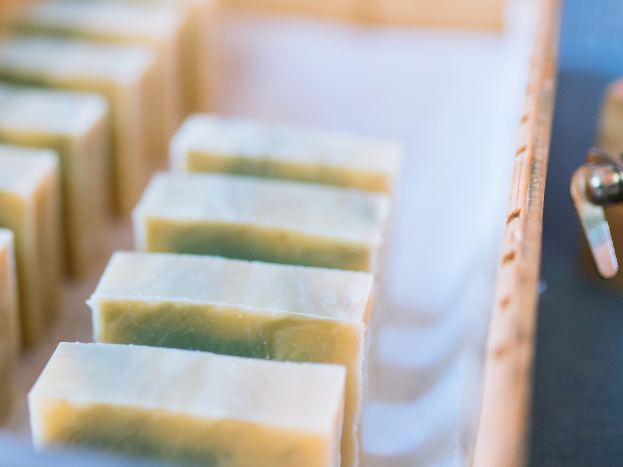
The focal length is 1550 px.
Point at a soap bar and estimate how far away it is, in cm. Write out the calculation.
Location: (195, 410)
Opposite edges: (28, 394), (338, 429)
Apparent span = sqrt((338 - 28)^2 + (429 - 394)^2) = 312 px
Actual span ≈ 7.6 cm
Depth = focal length * actual span / apparent span = 1550 * 7.6 / 312 = 37.8 cm
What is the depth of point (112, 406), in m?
0.376
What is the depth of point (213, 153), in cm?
50.3
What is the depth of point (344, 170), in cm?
49.1
